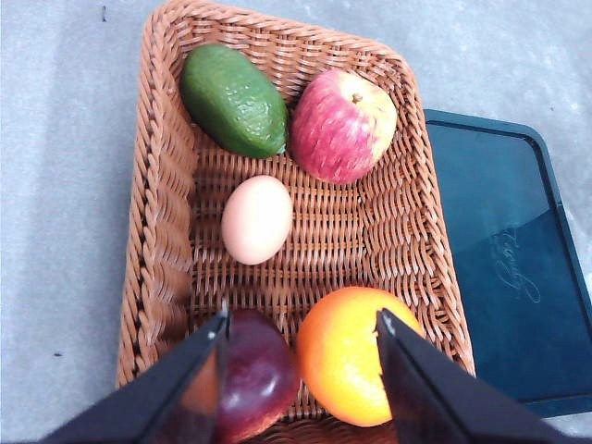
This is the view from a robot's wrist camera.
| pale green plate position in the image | No pale green plate in view |
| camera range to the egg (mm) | 256 |
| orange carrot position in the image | Not in this picture |
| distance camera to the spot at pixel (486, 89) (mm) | 457 |
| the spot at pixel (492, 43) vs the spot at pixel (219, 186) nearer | spot at pixel (219, 186) |
